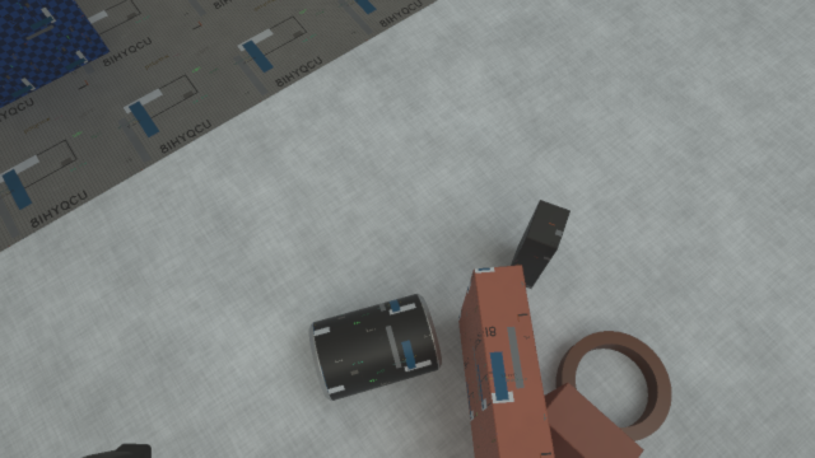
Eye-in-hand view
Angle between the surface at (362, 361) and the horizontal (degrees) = 28°
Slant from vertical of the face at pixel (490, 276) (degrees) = 90°
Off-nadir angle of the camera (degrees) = 23°
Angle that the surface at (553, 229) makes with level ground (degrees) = 0°
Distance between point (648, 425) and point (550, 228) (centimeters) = 20.4 centimetres
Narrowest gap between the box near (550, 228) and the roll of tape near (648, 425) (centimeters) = 6.9 centimetres
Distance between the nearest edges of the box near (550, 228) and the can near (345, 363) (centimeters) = 9.4 centimetres
